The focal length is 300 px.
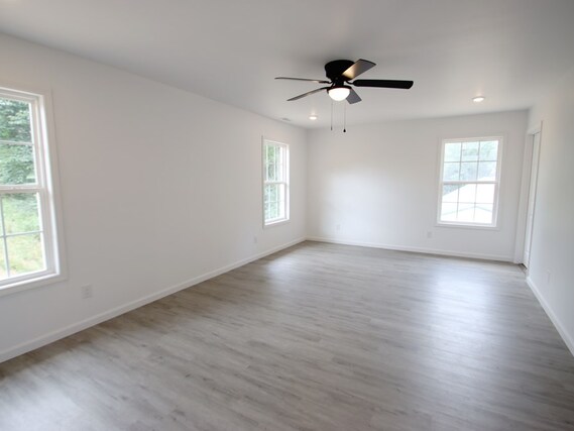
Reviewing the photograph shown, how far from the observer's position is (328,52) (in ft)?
8.36

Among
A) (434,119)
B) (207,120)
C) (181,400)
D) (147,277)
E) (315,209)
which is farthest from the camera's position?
(315,209)

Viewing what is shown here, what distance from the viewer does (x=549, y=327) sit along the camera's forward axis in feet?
9.39

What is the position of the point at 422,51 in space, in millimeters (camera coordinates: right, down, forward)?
(1143, -1381, 2537)

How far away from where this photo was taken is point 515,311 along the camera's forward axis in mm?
3219

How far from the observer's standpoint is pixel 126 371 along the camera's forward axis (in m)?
2.24

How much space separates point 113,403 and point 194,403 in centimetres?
51

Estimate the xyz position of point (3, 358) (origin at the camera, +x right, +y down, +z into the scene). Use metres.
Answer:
(-2.20, 1.11, 2.37)

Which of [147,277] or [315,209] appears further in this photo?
[315,209]

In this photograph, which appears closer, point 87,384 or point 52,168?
point 87,384

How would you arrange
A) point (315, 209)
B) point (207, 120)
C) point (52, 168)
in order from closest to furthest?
point (52, 168) → point (207, 120) → point (315, 209)

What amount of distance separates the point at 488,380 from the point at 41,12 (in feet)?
12.8

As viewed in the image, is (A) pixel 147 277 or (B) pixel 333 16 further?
(A) pixel 147 277

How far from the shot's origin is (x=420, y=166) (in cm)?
556

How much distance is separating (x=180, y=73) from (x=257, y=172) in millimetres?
2247

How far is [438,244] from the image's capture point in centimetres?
558

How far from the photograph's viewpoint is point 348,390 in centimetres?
204

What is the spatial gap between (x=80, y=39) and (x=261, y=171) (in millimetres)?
3165

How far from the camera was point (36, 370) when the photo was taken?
2.26m

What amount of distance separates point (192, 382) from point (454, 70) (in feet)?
11.7

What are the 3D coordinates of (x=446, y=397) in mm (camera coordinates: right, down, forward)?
(1043, 1187, 1963)

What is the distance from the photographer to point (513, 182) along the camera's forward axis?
4894 mm

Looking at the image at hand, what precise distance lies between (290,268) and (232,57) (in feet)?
10.1
